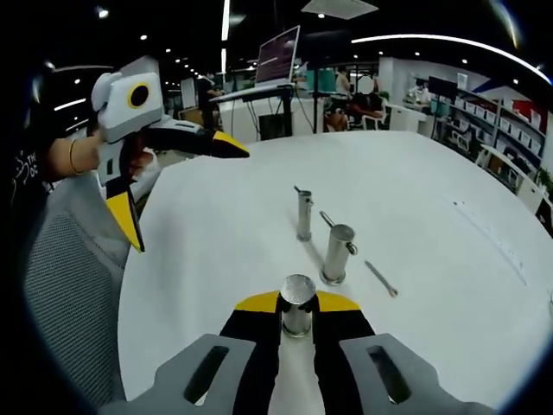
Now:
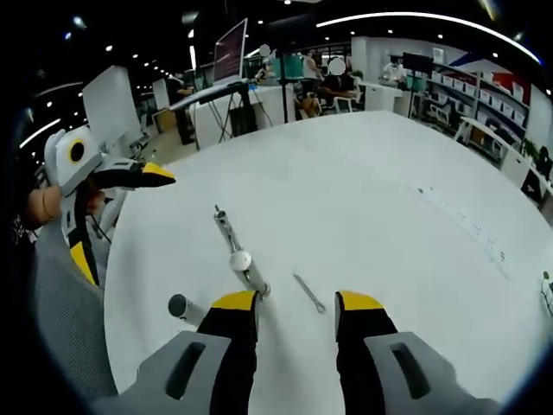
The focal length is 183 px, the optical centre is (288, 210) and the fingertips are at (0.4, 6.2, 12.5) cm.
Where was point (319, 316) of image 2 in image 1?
[390, 300]
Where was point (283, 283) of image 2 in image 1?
[356, 269]
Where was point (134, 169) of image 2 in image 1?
[202, 132]
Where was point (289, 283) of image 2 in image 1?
[363, 269]
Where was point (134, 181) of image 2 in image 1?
[198, 148]
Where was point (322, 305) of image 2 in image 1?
[394, 290]
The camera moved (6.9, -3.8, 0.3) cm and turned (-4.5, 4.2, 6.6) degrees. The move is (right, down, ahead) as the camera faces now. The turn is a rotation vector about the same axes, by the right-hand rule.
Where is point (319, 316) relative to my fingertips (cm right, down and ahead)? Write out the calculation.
In image 1: (390, 300)
Lens distortion: too large to triangulate
Depth by eye ≈ 15.4 cm
Right of the camera ≈ 3.0 cm
Down from the camera ≈ 10.2 cm
From the fingertips = (right, down, depth) - fingertips = (3.0, 10.2, 15.4) - (0.4, 6.2, 12.5) = (2.6, 4.0, 2.9) cm
Between the fingers? no
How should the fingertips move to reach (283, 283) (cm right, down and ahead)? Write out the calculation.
In image 1: (356, 269)
Lens distortion: too large to triangulate
Depth by eye ≈ 18.5 cm
Right of the camera ≈ -0.5 cm
Down from the camera ≈ 7.7 cm
From the fingertips = (right, down, depth) - fingertips = (-0.5, 7.7, 18.5) - (0.4, 6.2, 12.5) = (-0.9, 1.5, 6.0) cm
Between the fingers? no
